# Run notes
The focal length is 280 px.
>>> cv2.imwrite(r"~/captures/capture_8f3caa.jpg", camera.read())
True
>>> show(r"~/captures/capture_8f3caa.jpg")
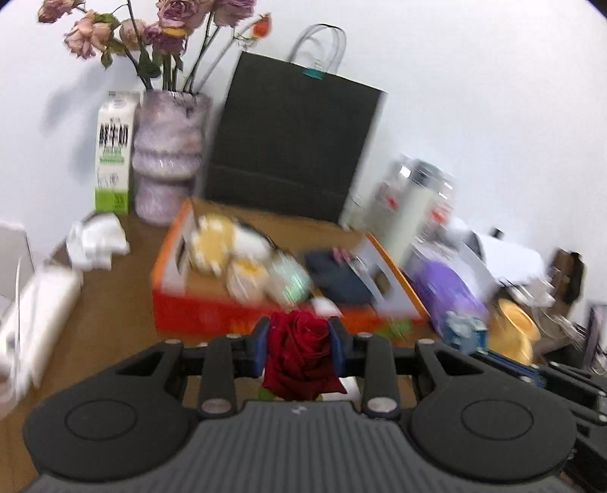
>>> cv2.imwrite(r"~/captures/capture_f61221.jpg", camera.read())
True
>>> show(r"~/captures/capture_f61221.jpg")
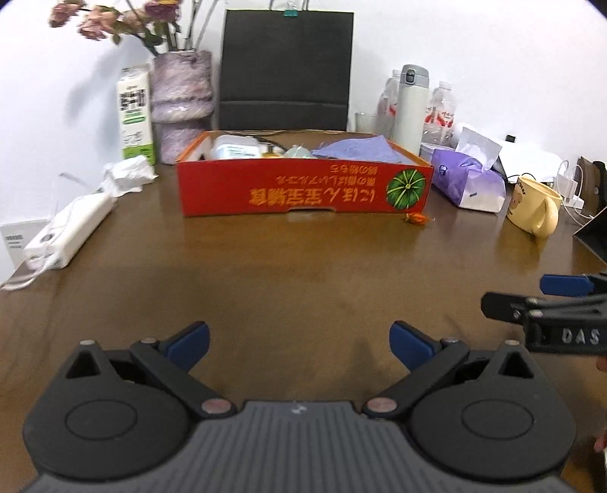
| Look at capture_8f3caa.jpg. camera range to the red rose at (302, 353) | 13 centimetres |
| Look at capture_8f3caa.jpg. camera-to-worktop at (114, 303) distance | 29 centimetres |
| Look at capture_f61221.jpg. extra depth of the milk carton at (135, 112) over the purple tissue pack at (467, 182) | 8 centimetres |
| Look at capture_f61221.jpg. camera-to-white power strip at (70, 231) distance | 24 centimetres |
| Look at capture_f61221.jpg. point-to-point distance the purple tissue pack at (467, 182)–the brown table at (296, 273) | 32 centimetres |
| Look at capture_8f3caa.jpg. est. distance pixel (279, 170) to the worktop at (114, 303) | 32 centimetres |
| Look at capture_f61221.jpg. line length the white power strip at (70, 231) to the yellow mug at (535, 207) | 63 centimetres |
